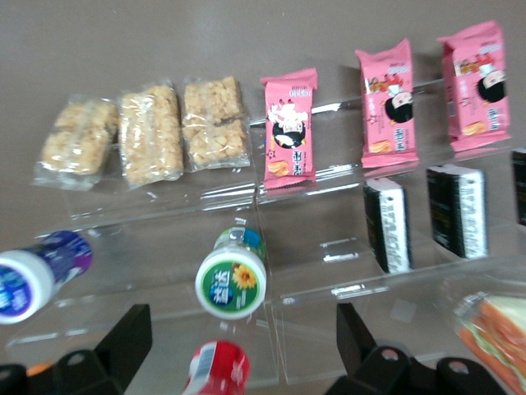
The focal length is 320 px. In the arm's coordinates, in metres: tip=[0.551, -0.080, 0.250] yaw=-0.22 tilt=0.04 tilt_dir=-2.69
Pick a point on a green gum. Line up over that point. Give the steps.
Green gum: at (232, 281)
Where the gripper would land: (265, 210)
Offset right in the picture ≈ -0.020 m
Offset up in the picture ≈ -0.024 m
Picture right, in the arm's axes = (cos(yaw), sin(yaw)) = (cos(-0.22), sin(-0.22)) = (0.976, -0.218)
Picture up, in the arm's axes = (-sin(yaw), cos(yaw)) = (0.218, 0.976)
Move = offset right × picture right + offset up × picture up = -0.020 × (0.976, -0.218) + (-0.024) × (0.218, 0.976) = (-0.025, -0.019) m
New position = tip + move = (0.551, -0.080) + (-0.025, -0.019) = (0.526, -0.099) m
Distance to move = √((-0.025)² + (-0.019)²) = 0.031 m
Lined up to begin with (within 0.02 m)? 0.031 ≥ 0.02, so no
